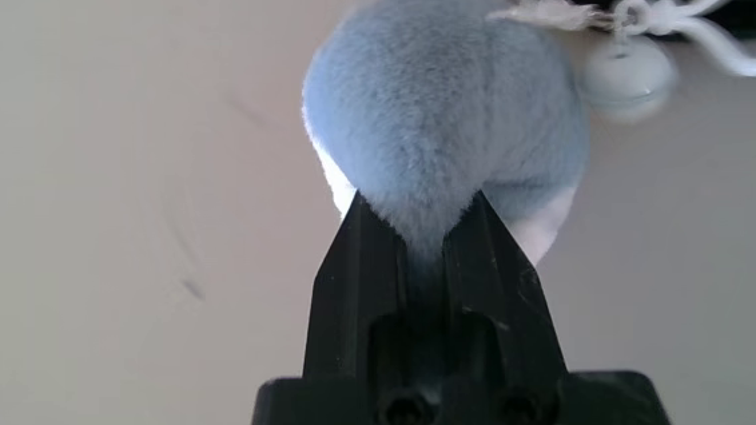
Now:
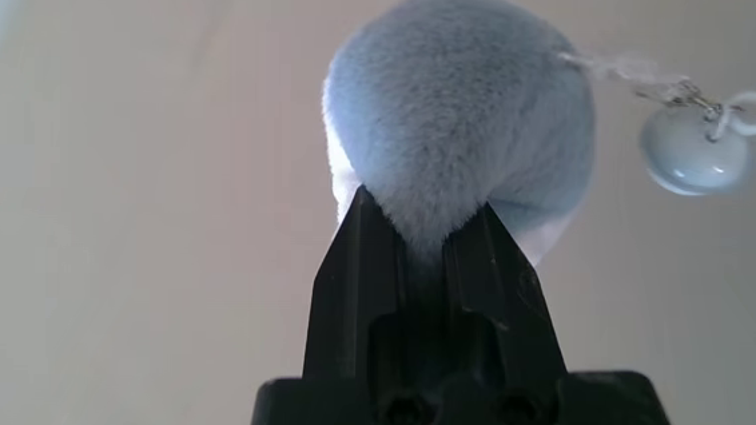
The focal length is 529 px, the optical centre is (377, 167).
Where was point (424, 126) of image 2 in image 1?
moved
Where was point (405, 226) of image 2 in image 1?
moved
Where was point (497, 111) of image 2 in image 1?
moved
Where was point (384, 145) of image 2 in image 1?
moved
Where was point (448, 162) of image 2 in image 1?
moved
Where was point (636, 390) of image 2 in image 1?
on the gripper
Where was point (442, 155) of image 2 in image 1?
moved
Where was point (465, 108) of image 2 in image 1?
moved
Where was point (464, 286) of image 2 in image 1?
on the gripper
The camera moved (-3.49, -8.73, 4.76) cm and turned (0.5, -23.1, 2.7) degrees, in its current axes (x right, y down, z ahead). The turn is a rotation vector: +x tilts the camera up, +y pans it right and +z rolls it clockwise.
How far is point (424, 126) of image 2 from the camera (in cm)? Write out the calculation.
In image 1: it moved, so can't triangulate
Depth by eye ~ 10.9 cm
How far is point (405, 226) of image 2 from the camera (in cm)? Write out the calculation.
In image 1: it moved, so can't triangulate
Depth by eye ~ 10.2 cm
